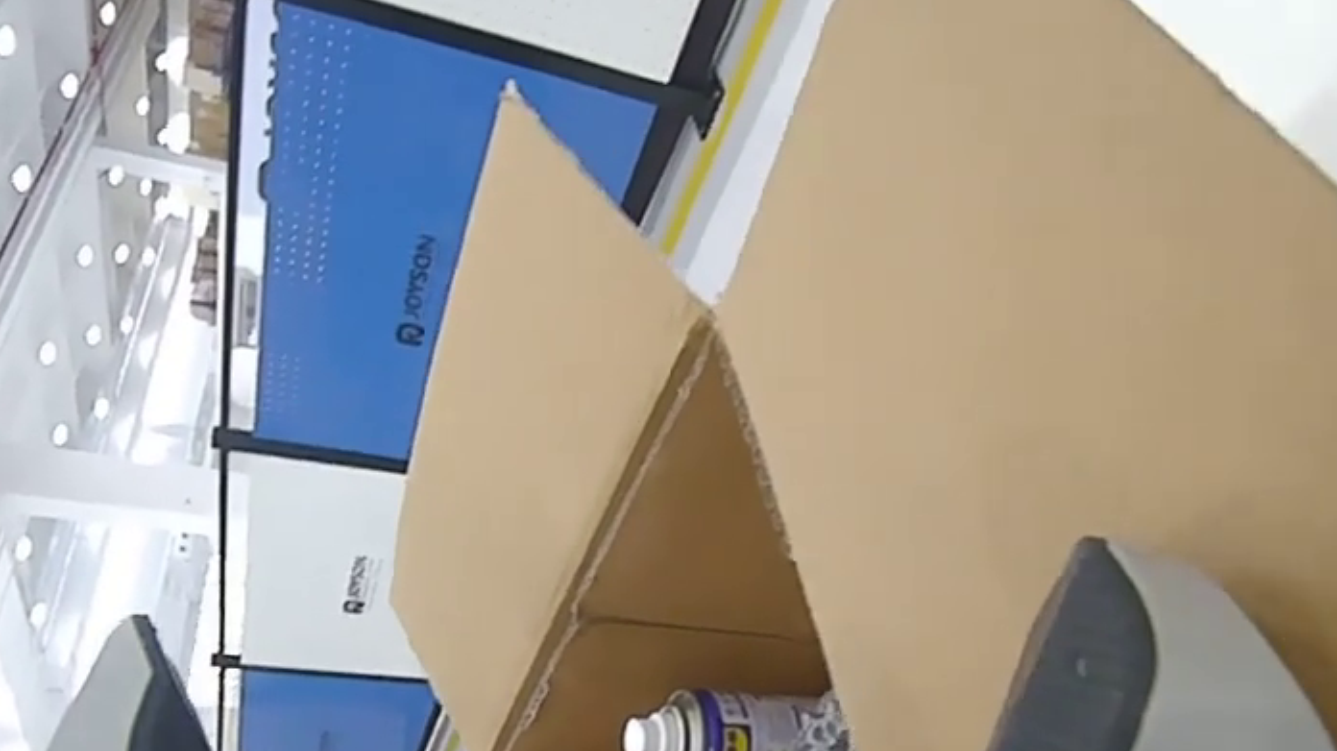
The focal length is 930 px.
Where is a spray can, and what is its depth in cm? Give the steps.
Position in the image: (709, 744)
Endpoints: (623, 738), (803, 747)
Apparent size = √((803 − 623)² + (747 − 738)²) = 180 px
Physical size ≈ 7.6 cm
Distance = focal length × physical size / apparent size = 930 × 7.6 / 180 = 39.3 cm
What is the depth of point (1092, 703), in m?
0.087
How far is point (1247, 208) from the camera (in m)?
0.107
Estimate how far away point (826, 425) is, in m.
0.182
